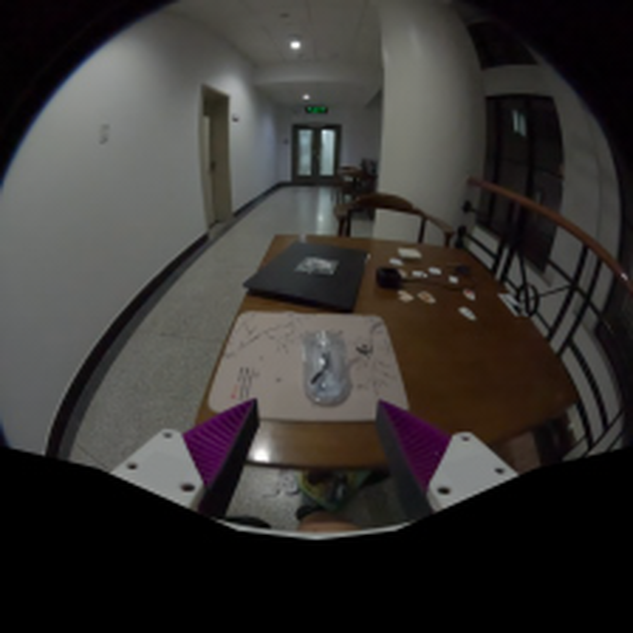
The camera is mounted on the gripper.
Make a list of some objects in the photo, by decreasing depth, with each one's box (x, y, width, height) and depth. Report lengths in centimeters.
- wooden chair: [356, 172, 20, 23], 402.2 cm
- wooden chair: [333, 192, 122, 54], 112.9 cm
- clear plastic bag: [297, 257, 42, 17], 59.5 cm
- black laptop: [243, 243, 124, 71], 55.2 cm
- small black box: [376, 268, 25, 20], 53.1 cm
- beige mat: [209, 311, 198, 110], 36.2 cm
- clear plastic bag: [302, 331, 48, 76], 36.0 cm

